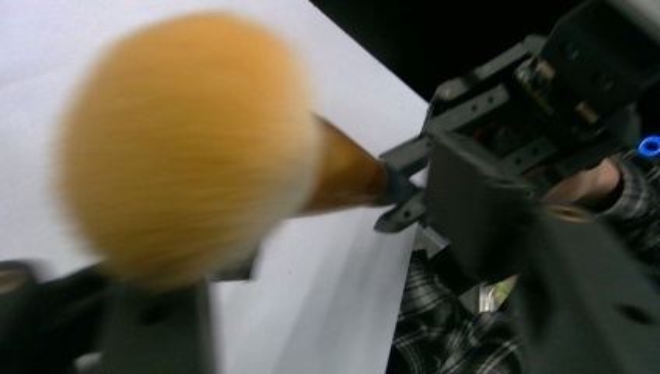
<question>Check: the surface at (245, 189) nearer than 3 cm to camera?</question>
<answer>No</answer>
